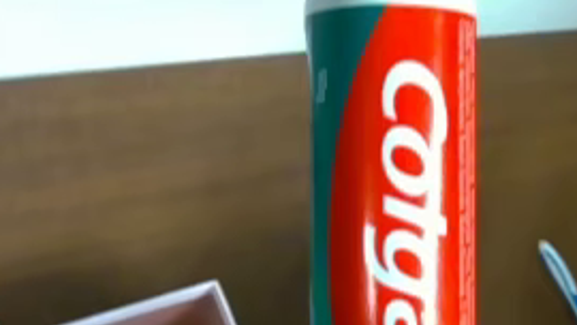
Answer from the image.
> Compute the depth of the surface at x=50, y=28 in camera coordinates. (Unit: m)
Around 0.493m
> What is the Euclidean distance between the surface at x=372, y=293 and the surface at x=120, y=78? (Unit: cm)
Around 48.1cm
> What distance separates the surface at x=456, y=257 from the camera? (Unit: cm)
Around 8.4cm
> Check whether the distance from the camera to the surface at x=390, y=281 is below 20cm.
Yes
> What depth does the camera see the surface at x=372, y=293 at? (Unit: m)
Around 0.082m
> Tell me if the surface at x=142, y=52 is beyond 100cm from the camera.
No
